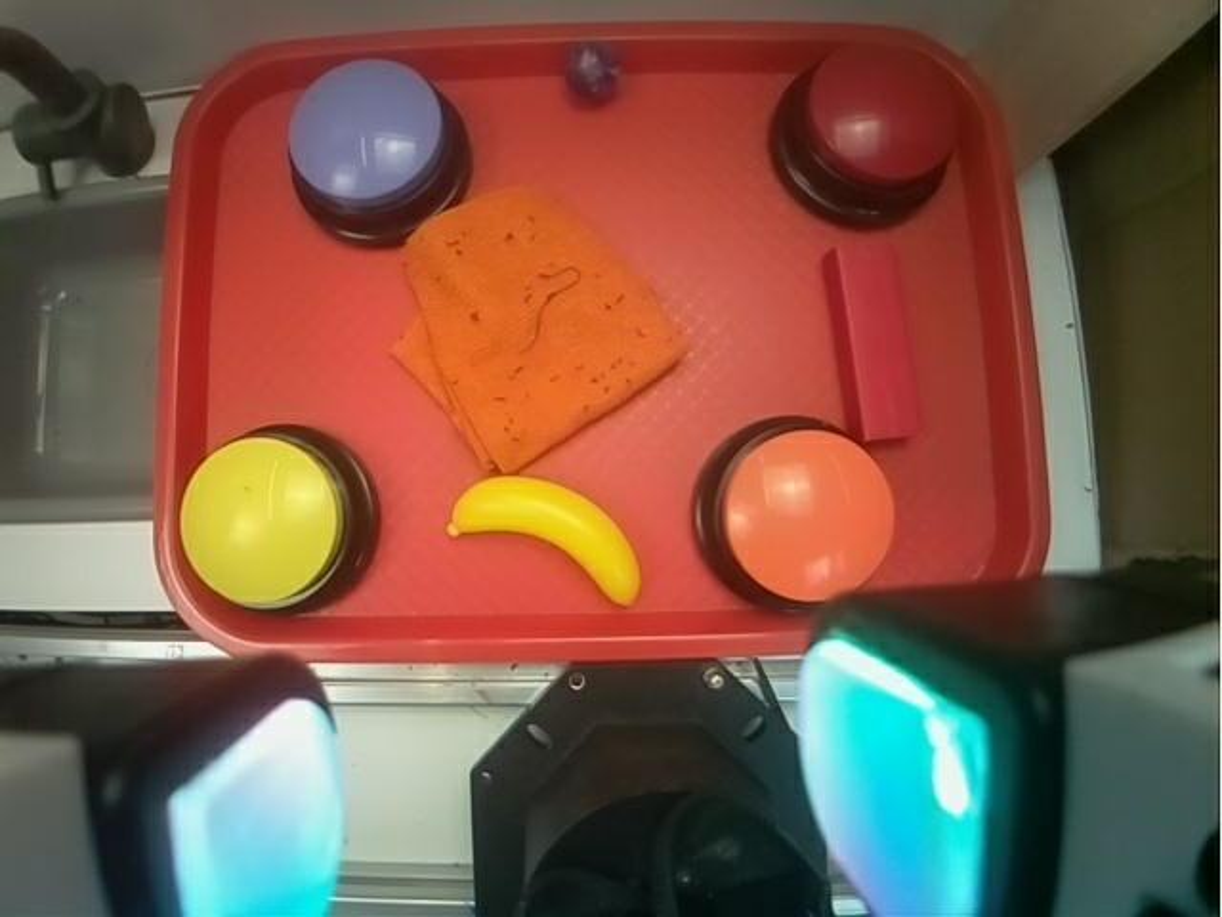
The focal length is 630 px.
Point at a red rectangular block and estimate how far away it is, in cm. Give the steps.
Location: (873, 342)
Opposite edges: (856, 245), (888, 439)
Size in pixels = √((888 - 856)² + (439 - 245)²) = 197 px
Actual size ≈ 9.4 cm
Distance = focal length × actual size / size in pixels = 630 × 9.4 / 197 = 30.1 cm
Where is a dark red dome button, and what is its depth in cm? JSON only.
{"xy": [877, 119], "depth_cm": 28.2}
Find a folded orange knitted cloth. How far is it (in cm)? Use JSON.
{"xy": [539, 325], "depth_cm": 29.2}
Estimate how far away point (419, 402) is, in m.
0.299
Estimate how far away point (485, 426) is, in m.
0.288
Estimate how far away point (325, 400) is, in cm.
29.7
